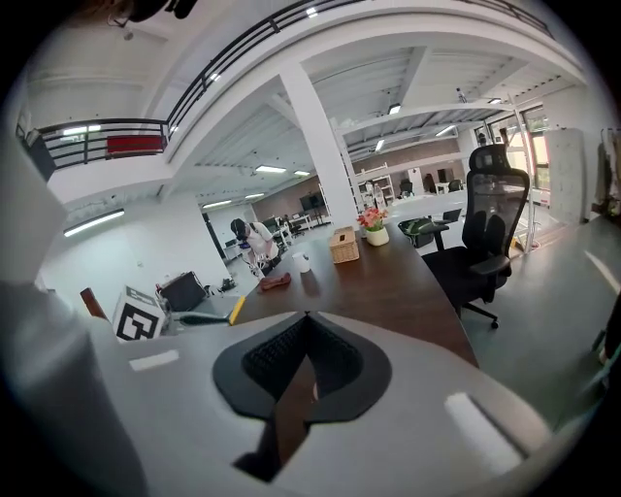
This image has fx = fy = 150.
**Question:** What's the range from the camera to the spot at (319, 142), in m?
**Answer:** 1.012 m

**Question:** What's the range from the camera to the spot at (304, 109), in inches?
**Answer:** 36.6 in

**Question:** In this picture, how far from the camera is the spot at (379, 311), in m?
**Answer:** 0.357 m

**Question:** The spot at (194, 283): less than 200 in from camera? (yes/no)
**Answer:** yes

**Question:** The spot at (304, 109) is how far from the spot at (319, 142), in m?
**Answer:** 0.323 m

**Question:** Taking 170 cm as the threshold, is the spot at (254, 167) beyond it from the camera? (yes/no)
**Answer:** yes

